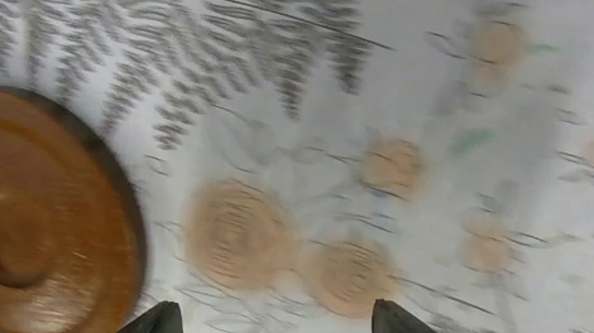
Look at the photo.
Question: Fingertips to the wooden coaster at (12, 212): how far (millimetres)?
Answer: 113 mm from the fingertips.

